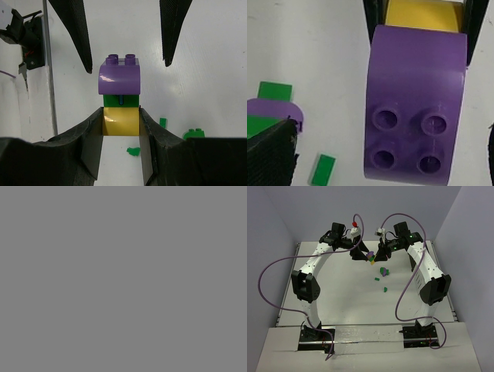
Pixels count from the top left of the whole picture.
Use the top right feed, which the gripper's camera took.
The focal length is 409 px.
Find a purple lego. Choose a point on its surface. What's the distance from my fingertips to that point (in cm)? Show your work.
Where the fingertips would meet: at (391, 128), depth ≈ 14.9 cm
Purple lego: at (414, 100), depth ≈ 13.1 cm
Ahead = object depth − fingertip depth = 13.1 − 14.9 = -1.8 cm
Right of the fingertips ≈ 0.8 cm
Down from the fingertips ≈ -1.1 cm
Straight-line distance = √(ahead² + right² + down²) = √((-1.8)² + 0.8² + (-1.1)²) = 2.3 cm
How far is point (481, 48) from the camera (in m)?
0.54
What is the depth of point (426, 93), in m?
0.13
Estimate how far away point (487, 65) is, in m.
0.53
